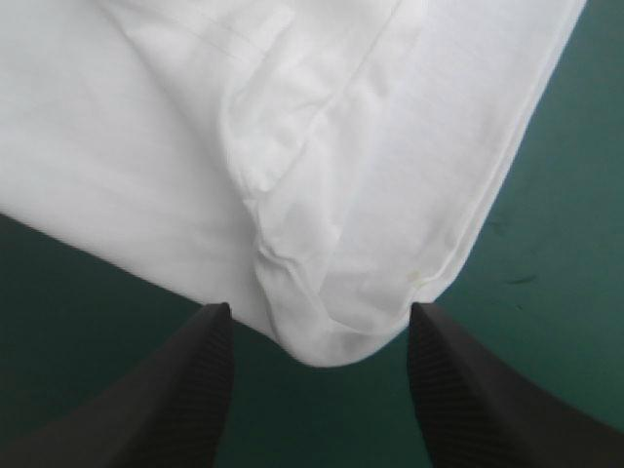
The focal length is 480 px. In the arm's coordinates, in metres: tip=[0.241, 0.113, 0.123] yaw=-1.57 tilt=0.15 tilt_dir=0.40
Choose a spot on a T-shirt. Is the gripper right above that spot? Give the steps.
T-shirt: pixel (341, 332)
Where the gripper would land: (322, 277)
Offset right in the image ≈ 0.008 m
Offset up in the image ≈ -0.017 m
Image right, in the arm's axes = (cos(yaw), sin(yaw)) = (cos(-1.57), sin(-1.57)) = (0.001, -1.000)
Image up, in the arm's axes = (-sin(yaw), cos(yaw)) = (1.000, 0.001)
Move = offset right * image right + offset up * image up = 0.008 * (0.001, -1.000) + (-0.017) * (1.000, 0.001) = (-0.017, -0.008) m
Goal = tip + move = (0.241, 0.113) + (-0.017, -0.008) = (0.224, 0.105) m
Distance to move = sqrt((-0.017)^2 + (-0.008)^2) = 0.019 m
Lined up (within 0.02 m)? 0.019 < 0.02, so yes
